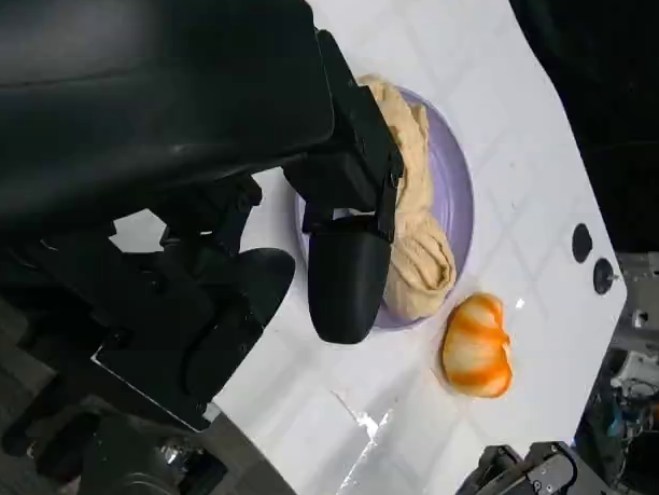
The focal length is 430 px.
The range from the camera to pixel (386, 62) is 0.37 m.
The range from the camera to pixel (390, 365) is 0.38 m.
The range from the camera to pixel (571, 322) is 0.58 m.
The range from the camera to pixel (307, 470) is 0.33 m.
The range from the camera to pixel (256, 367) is 0.30 m.
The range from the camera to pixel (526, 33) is 0.75 m.
